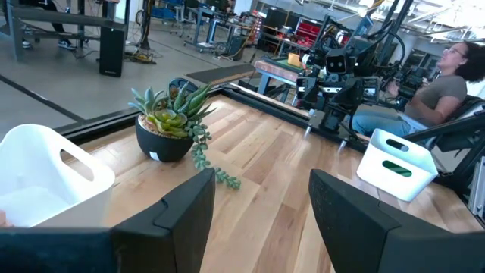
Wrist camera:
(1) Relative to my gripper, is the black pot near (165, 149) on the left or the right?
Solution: left
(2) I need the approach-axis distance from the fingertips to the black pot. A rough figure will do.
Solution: 26 centimetres
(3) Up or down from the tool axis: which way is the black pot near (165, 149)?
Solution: down
